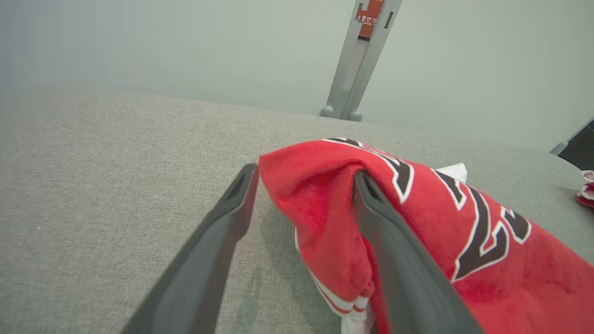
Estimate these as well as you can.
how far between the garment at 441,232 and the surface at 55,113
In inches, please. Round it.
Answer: Around 16 in.
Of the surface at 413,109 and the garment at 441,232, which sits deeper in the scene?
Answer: the surface at 413,109
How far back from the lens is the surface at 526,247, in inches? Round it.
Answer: Around 6 in.
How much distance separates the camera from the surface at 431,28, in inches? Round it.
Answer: Approximately 21 in.
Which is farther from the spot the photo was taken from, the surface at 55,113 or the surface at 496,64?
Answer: The surface at 496,64 is further.
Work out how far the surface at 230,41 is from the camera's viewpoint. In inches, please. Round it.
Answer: Approximately 21 in.
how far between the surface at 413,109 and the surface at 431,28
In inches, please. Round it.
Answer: Looks like 9 in.
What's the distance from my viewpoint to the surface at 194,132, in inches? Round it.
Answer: Its depth is about 11 in.
